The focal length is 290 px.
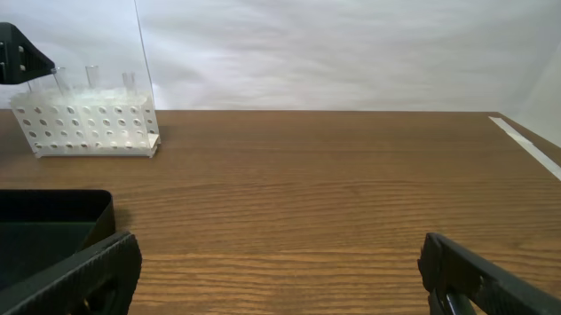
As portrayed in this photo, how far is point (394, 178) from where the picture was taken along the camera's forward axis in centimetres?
43.2

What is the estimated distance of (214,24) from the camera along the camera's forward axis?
1.765ft

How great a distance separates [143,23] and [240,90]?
0.21 meters

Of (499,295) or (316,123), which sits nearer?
(499,295)

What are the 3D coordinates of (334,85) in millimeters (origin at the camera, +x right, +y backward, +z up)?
(114, -617, 152)

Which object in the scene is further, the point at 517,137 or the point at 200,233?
the point at 517,137

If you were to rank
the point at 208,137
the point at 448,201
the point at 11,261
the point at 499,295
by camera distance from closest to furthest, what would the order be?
the point at 499,295, the point at 11,261, the point at 448,201, the point at 208,137

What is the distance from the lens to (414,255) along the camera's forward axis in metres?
0.31

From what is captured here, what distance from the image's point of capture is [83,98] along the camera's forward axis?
16.53 inches

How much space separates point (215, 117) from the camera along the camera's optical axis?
59.0 centimetres

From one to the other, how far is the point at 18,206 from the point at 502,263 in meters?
0.53

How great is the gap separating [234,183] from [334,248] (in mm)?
167

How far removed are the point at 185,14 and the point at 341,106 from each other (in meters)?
0.36

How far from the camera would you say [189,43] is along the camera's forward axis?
551mm

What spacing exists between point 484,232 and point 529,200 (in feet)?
0.40

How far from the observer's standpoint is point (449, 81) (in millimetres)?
631

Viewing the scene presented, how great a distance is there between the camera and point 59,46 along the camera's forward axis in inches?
21.13

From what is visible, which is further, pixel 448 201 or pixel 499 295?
pixel 448 201

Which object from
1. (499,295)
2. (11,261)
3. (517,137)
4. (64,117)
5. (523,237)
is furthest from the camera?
(517,137)

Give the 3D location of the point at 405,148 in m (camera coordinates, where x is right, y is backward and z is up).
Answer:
(0.221, -0.513, 0.016)

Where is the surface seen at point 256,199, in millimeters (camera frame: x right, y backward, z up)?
(-31, -380, -55)

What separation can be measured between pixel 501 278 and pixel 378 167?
1.329ft

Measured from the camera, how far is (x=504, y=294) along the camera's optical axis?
0.06m
